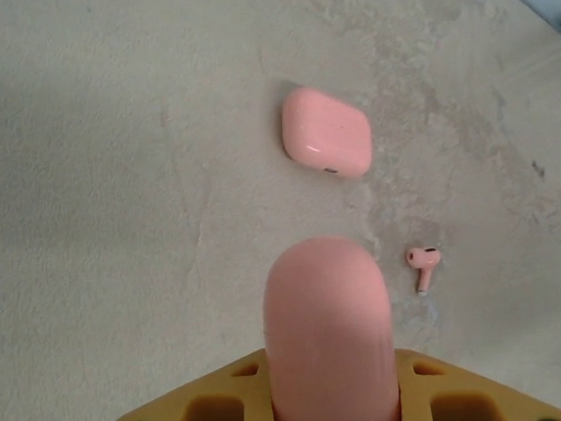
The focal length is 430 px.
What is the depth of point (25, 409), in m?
0.135
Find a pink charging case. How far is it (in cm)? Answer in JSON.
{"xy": [324, 130], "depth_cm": 23.4}
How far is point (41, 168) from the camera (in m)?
0.156
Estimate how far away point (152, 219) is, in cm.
17.9
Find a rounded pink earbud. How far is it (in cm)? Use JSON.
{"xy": [422, 259], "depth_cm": 27.8}
